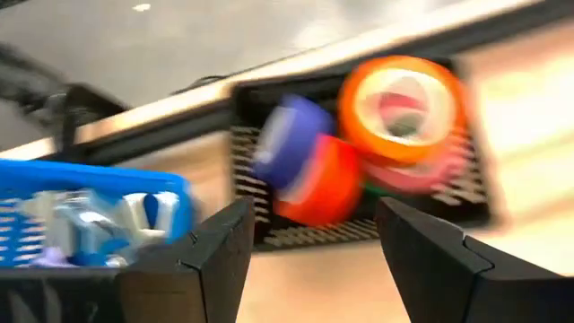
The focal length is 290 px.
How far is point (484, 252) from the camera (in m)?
0.065
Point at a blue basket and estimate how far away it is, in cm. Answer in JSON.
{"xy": [29, 178], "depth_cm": 20.4}
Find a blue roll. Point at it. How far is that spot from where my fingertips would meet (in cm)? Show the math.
Where the fingertips would meet: at (316, 214), depth ≈ 11.0 cm
Blue roll: at (300, 120), depth ≈ 17.7 cm
Forward = object depth - fingertip depth = 17.7 - 11.0 = 6.7 cm
Right of the fingertips ≈ -0.4 cm
Down from the fingertips ≈ -4.5 cm
Distance = √(forward² + right² + down²) = √(6.7² + (-0.4)² + (-4.5)²) = 8.1 cm
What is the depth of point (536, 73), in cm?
23.0
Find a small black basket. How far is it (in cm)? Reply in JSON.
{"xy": [457, 203], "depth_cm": 17.8}
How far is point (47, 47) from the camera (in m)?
1.348
